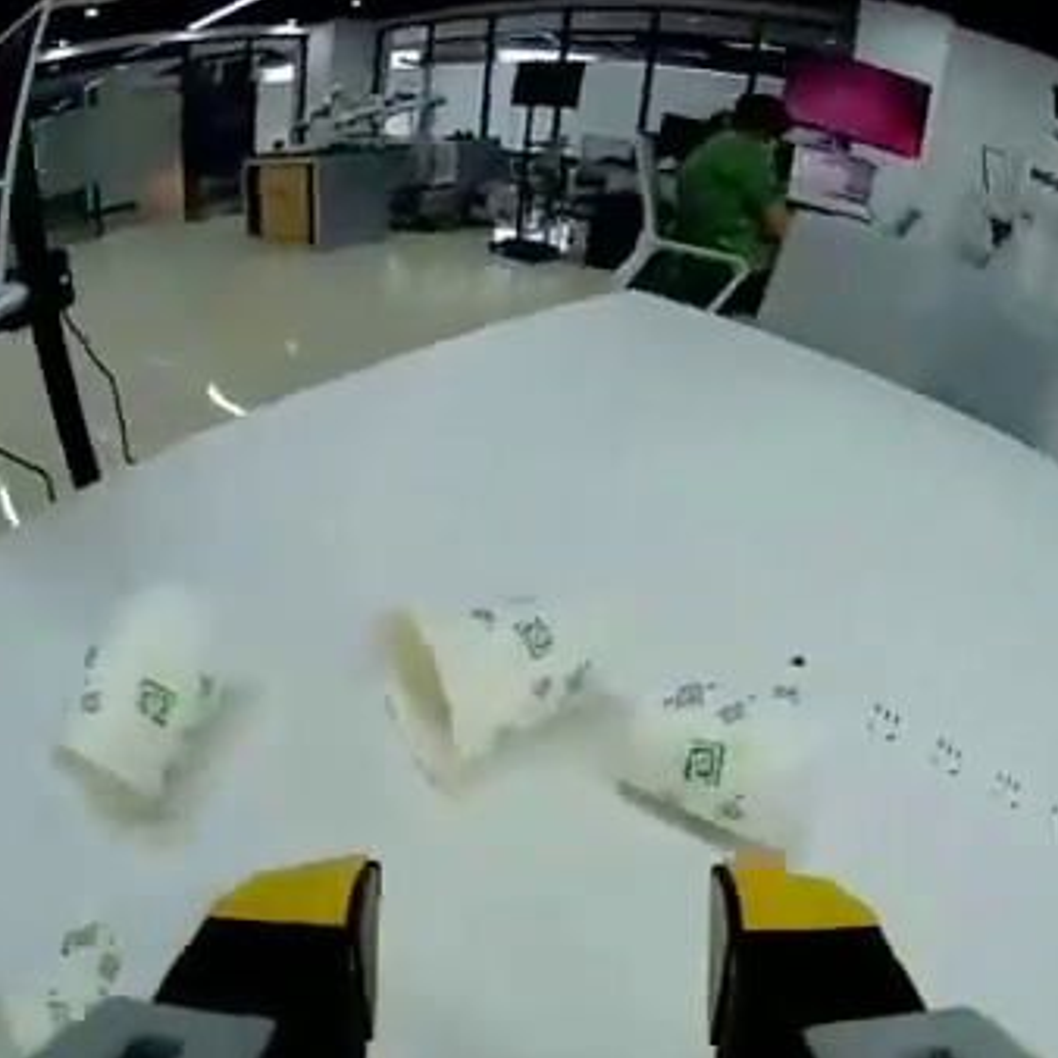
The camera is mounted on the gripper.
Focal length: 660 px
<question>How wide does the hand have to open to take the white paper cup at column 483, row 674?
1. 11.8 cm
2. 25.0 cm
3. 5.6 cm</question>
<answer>3</answer>
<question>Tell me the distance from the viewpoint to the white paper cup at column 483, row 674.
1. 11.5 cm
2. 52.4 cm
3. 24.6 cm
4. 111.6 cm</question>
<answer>3</answer>
